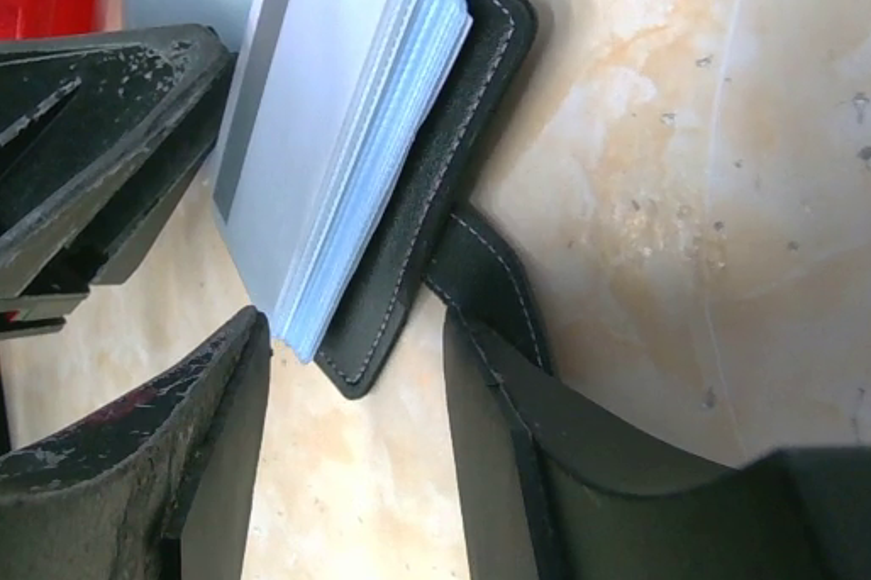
**Question:** How far apart sideways are the gripper tips and the black card holder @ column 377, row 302, and in what direction in centimetres?
**Answer:** Estimate: 0.3 cm to the right.

**Question:** how much further does the gripper need to advance to be level with the black card holder
In centimetres, please.
**Answer:** 1.1 cm or so.

